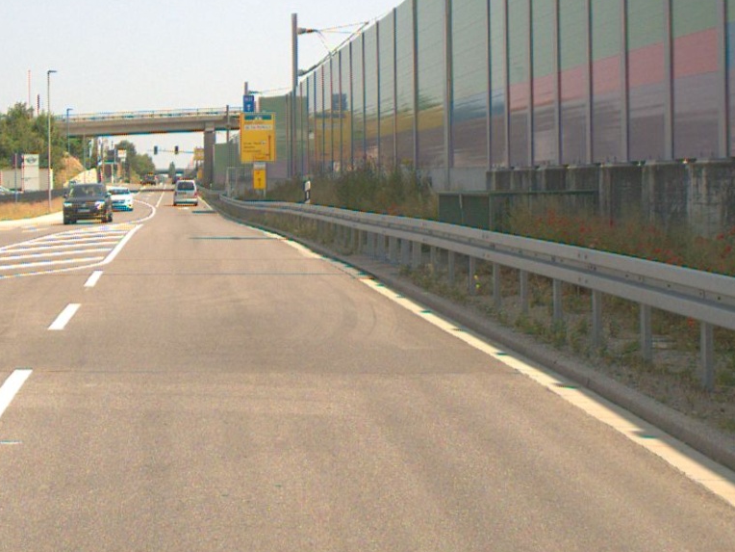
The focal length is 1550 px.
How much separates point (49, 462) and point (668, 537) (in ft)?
10.3

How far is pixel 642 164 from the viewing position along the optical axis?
22772 mm

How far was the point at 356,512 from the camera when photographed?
6925 millimetres

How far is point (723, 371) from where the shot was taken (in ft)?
37.2

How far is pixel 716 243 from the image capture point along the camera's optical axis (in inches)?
646

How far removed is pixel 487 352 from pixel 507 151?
718 inches

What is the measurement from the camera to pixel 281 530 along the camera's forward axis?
21.9 feet

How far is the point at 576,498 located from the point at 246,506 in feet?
5.05

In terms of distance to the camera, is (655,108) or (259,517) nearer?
(259,517)

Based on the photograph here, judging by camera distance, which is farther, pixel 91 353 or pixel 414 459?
pixel 91 353

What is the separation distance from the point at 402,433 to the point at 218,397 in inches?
62.9

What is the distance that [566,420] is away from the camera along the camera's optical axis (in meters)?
9.54

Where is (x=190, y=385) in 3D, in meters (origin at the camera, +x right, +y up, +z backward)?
(-1.23, -0.72, -10.75)

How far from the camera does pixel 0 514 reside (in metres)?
6.67

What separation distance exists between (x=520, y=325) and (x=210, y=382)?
180 inches

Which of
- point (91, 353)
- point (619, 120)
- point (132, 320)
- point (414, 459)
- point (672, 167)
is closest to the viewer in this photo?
point (414, 459)

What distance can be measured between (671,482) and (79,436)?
3.17 meters

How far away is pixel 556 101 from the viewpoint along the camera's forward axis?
2699 centimetres

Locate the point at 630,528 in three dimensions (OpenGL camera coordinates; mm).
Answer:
(1113, -1017, -6855)

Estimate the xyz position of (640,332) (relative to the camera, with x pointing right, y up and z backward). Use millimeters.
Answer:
(2462, -476, -14479)

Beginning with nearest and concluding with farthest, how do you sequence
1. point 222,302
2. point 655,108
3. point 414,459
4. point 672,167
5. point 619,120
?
point 414,459
point 222,302
point 672,167
point 655,108
point 619,120

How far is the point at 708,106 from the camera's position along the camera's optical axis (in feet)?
64.5

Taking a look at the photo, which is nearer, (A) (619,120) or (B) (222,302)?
(B) (222,302)
